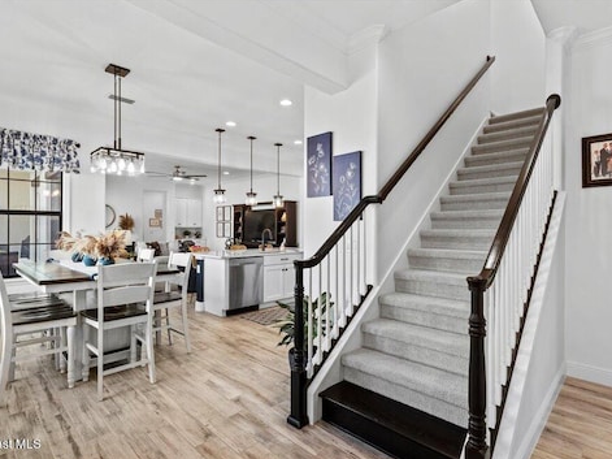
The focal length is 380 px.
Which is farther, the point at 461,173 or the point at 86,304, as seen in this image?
the point at 461,173

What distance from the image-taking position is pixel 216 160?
22.7 ft

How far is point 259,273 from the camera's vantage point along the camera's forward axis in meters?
5.83

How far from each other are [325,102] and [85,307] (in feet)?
9.21

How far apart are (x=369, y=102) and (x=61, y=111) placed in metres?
4.19

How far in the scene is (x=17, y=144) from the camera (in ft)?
15.8

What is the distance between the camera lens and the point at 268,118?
5402 mm

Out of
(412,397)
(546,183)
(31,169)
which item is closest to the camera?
(412,397)

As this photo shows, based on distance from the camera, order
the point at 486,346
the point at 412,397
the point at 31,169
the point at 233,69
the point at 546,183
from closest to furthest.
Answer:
1. the point at 486,346
2. the point at 412,397
3. the point at 546,183
4. the point at 233,69
5. the point at 31,169

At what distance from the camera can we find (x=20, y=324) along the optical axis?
2.96m

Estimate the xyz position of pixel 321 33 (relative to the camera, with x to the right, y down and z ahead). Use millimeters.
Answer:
(124, -1529, 2978)

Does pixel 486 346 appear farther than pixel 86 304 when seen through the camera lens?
No

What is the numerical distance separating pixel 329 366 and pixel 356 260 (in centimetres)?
85

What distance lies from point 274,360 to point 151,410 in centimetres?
125

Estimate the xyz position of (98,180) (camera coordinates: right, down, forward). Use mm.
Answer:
(-2965, -705, 5502)

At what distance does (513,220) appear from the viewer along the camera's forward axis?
2101 millimetres

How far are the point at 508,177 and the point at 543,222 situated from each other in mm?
1045

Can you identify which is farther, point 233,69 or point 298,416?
point 233,69

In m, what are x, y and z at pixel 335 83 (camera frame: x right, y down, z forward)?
(0.25, -1.20, 3.14)

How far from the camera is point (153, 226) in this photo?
1032cm

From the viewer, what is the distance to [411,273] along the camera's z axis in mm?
3158

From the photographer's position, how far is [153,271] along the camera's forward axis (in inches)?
128

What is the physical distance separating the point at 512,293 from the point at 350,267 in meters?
1.13
